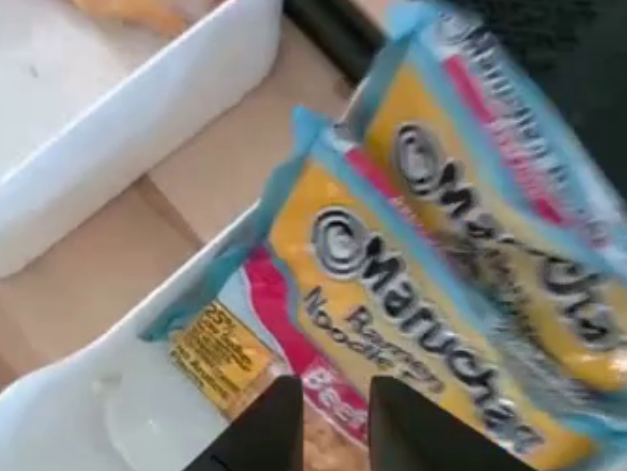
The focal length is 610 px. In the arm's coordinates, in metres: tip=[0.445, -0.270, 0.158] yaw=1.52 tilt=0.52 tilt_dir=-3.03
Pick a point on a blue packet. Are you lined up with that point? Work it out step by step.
Blue packet: at (464, 362)
Going straight down, the gripper lands at: (339, 399)
Gap right in the image ≈ 0.036 m
Gap up in the image ≈ 0.012 m
Image right, in the arm's axes = (cos(yaw), sin(yaw)) = (cos(1.52), sin(1.52)) = (0.051, 0.999)
Image up, in the arm's axes = (-sin(yaw), cos(yaw)) = (-0.999, 0.051)
Move = gap right × image right + gap up × image up = 0.036 × (0.051, 0.999) + 0.012 × (-0.999, 0.051) = (-0.010, 0.037) m
New position = tip + move = (0.445, -0.270) + (-0.010, 0.037) = (0.435, -0.233) m
Distance to move = √((-0.010)² + 0.037²) = 0.038 m
Lined up (within 0.02 m)? 0.038 ≥ 0.02, so no
